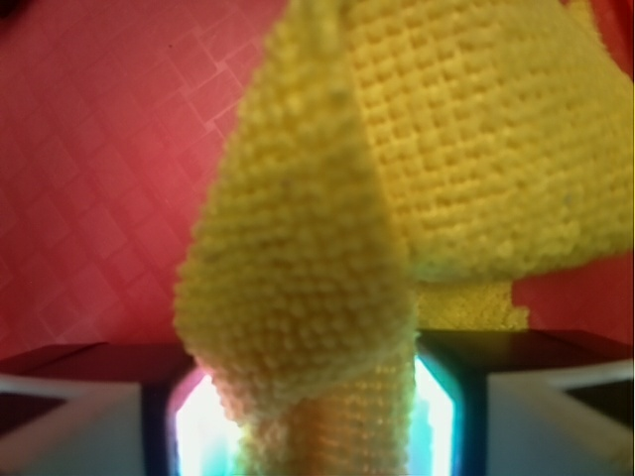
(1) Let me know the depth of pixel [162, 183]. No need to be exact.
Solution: 0.07 m
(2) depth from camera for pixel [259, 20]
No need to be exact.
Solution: 0.07 m
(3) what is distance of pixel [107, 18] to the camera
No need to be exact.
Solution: 0.07 m
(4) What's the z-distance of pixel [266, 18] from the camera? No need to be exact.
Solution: 0.07 m
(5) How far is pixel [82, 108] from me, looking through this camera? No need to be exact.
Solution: 0.07 m
